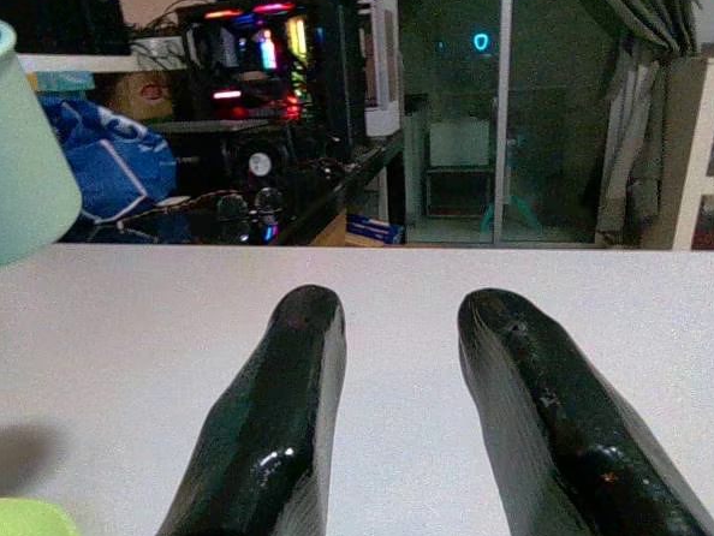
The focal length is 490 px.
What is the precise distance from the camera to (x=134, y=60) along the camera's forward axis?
1.128m

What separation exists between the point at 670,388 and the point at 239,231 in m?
0.634

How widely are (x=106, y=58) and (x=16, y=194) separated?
3.318ft

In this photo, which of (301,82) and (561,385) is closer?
(561,385)

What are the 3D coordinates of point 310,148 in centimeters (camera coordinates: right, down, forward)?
(-10.0, -25.9, 106.0)

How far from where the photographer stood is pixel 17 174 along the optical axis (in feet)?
0.690

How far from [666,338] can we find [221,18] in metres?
1.112

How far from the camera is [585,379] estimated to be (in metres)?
0.067

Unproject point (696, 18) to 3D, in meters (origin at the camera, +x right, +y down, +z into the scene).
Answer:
(0.928, -0.682, 1.317)

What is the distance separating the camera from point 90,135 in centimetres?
86.9

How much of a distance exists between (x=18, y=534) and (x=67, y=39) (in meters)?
1.060

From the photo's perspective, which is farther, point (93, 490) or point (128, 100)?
point (128, 100)

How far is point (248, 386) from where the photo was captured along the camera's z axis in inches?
2.69

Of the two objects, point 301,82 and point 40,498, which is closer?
point 40,498

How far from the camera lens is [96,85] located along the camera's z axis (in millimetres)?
1059

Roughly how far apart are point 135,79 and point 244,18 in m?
0.293

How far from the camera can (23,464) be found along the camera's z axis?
30.6 centimetres

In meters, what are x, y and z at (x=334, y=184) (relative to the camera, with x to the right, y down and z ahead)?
(-0.044, -0.166, 0.978)

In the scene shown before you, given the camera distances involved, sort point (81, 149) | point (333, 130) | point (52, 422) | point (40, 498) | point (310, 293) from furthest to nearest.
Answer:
point (333, 130), point (81, 149), point (52, 422), point (40, 498), point (310, 293)

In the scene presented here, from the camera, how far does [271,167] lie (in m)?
0.948

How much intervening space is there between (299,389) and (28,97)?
0.221m

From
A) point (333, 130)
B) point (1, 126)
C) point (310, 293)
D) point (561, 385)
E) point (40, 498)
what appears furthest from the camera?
point (333, 130)

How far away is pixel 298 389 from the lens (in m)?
0.066
